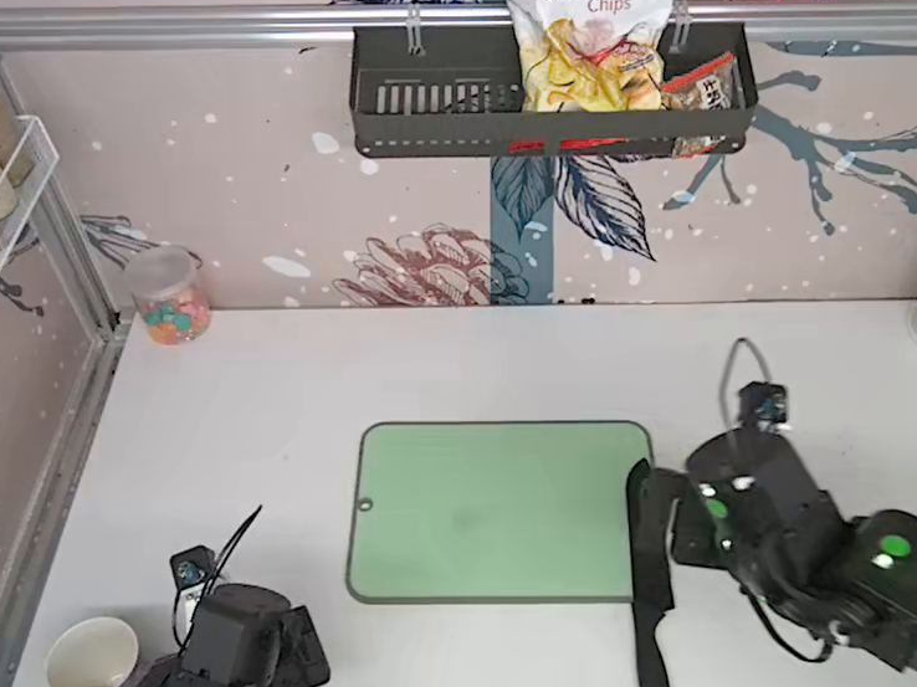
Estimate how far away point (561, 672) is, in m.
0.89
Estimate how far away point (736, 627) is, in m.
0.93
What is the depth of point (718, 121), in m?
0.89
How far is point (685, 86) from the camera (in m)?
0.89
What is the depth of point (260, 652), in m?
0.64
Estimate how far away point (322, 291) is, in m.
1.25
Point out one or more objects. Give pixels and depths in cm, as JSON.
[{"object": "small dark snack packet", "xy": [712, 87], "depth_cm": 86.9}, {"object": "clear candy jar", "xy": [173, 303], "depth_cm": 118.0}]
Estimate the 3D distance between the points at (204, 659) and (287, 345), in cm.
68.3
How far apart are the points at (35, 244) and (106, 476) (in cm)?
30.4
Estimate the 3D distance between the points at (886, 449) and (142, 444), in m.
0.90
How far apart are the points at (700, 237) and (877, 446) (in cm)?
35.5
